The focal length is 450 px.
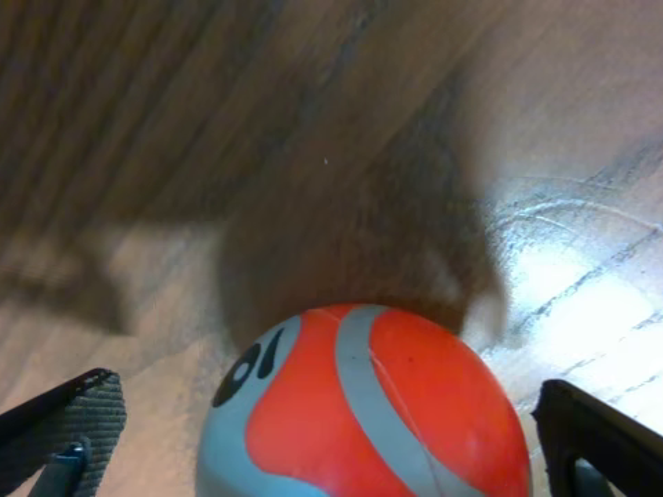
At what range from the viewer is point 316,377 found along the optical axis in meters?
0.079

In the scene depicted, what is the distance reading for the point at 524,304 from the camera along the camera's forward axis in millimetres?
105

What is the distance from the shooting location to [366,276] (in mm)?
103

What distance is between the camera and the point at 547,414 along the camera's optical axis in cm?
9.1

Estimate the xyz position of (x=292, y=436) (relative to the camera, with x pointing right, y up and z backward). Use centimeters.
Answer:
(-0.6, -3.1, -7.4)

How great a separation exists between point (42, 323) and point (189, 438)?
0.050 m

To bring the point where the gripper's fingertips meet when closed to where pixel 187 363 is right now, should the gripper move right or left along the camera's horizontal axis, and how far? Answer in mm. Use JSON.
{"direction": "left", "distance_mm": 36}

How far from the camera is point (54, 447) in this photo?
7.5 cm

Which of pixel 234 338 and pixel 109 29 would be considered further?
pixel 234 338

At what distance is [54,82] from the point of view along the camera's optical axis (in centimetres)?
8.6

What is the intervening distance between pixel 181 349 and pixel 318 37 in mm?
80

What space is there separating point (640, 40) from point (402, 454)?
0.084m

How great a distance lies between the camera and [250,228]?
0.099m

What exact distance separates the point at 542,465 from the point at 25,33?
0.162 metres

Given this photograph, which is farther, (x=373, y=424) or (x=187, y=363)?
(x=187, y=363)

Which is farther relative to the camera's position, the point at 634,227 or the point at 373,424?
the point at 634,227

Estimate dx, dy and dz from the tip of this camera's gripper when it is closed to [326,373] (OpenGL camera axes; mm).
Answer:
(1, 12, 16)

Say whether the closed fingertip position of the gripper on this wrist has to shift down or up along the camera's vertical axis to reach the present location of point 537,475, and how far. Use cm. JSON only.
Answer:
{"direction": "down", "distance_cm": 3.1}

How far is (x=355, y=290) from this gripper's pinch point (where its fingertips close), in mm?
27

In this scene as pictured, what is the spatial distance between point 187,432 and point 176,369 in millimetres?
22

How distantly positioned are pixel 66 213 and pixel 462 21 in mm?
90

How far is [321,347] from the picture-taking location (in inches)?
3.31

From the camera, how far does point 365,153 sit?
91mm

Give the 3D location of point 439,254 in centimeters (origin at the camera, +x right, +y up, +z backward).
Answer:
(2.4, -0.1, -10.0)

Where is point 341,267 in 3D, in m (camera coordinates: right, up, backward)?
(0.002, -0.004, -0.102)
